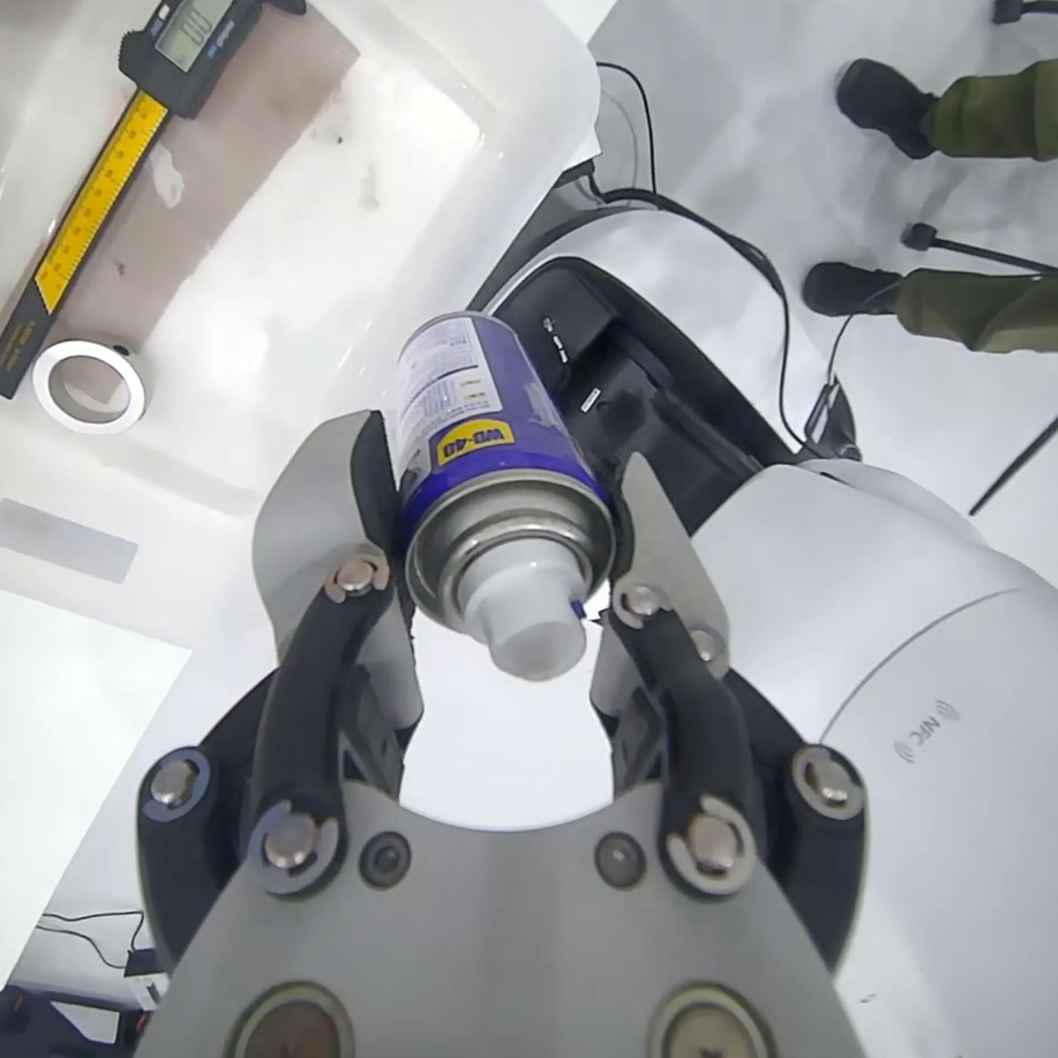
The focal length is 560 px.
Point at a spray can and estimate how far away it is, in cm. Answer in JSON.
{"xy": [505, 517], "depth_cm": 10.6}
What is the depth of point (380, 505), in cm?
11.4
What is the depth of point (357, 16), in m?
0.238
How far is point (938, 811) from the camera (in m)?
0.267
